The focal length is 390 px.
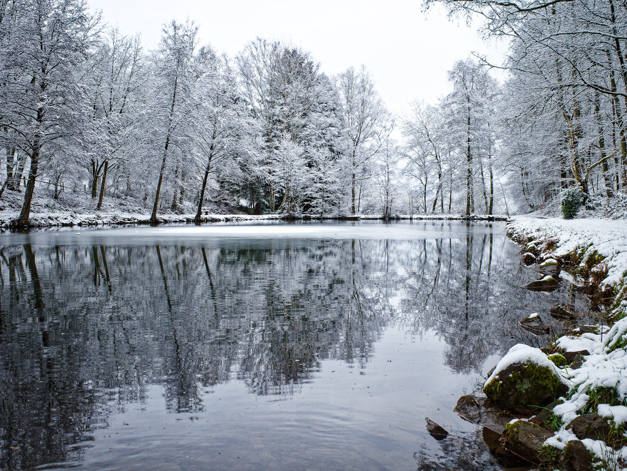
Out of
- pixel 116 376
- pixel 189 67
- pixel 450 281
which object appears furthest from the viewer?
pixel 189 67

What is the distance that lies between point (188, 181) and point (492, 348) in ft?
106

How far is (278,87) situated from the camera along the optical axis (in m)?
35.1

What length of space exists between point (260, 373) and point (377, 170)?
35.2 metres

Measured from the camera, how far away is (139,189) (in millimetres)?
35997

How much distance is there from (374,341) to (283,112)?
110 ft

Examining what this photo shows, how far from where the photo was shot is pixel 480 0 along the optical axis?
8.20 metres

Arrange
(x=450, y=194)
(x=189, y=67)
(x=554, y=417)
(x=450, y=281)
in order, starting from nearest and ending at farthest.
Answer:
(x=554, y=417) < (x=450, y=281) < (x=189, y=67) < (x=450, y=194)

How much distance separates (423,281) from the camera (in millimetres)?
6699

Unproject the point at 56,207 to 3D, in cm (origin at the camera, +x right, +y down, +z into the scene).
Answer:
(-1519, -166, 2371)

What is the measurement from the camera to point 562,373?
2.62 metres

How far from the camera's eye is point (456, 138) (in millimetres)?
33204

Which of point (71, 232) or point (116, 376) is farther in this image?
point (71, 232)

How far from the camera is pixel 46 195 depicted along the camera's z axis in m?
26.4

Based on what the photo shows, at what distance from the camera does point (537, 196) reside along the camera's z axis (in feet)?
112

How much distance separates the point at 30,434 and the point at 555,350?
3.74m

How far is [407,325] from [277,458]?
254cm

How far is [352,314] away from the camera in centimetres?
463

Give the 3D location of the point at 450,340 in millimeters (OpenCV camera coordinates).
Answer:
(1336, 1024, 3787)

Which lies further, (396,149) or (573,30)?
(396,149)

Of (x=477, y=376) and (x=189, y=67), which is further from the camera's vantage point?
(x=189, y=67)

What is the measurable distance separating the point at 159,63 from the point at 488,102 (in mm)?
25994

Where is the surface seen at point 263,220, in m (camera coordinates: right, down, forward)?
(-4.14, -1.22, 32.92)
